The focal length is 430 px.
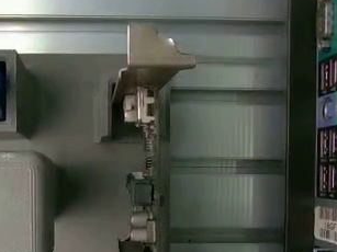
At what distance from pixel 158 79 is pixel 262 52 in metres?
0.132

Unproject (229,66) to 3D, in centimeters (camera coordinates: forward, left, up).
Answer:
(25.8, -3.4, 3.3)

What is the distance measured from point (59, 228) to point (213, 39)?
0.137 metres

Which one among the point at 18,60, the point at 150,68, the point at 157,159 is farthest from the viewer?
the point at 18,60

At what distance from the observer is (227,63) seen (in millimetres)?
258

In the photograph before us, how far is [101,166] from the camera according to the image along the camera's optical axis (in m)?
0.238

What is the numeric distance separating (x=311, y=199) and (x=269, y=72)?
7.5cm

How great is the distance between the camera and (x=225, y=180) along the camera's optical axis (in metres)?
0.252

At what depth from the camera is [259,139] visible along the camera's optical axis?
257mm

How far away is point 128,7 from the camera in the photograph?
25.3 cm

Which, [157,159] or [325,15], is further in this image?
[325,15]

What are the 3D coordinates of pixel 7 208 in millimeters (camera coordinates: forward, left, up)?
(94, 37, -19)

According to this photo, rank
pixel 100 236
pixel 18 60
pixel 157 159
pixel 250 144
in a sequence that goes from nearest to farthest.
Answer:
pixel 157 159
pixel 18 60
pixel 100 236
pixel 250 144

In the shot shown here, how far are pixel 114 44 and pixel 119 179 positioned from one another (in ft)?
0.250

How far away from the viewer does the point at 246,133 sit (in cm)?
25.6

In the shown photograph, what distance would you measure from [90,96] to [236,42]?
8.8 centimetres

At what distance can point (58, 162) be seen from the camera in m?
0.233

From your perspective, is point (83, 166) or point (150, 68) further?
point (83, 166)

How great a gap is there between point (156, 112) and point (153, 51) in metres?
0.044

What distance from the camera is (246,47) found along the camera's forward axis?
261mm

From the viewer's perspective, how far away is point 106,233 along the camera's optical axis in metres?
0.234

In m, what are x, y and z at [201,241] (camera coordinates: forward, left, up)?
(0.246, -0.019, -0.066)

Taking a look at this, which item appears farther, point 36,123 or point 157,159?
point 36,123
